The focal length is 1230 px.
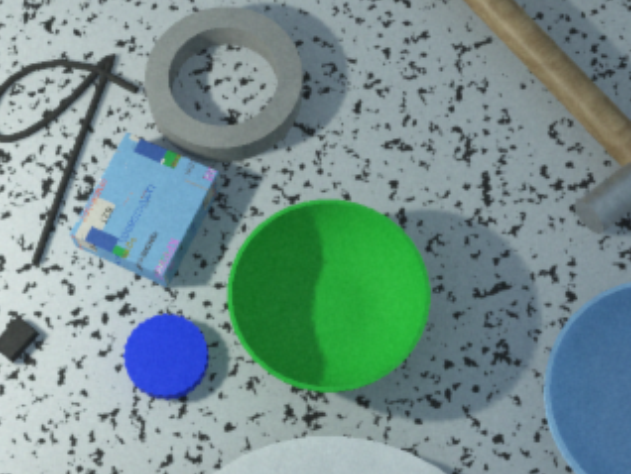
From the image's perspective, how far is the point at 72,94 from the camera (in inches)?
33.91

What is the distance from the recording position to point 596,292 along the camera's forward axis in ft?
2.681

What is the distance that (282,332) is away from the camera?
2.628 ft

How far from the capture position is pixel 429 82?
2.860 feet

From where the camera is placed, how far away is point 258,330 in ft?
2.594

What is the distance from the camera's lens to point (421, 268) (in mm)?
776

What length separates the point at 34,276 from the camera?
818 millimetres

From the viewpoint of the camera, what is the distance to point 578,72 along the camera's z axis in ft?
2.780

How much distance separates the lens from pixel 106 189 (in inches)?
32.03
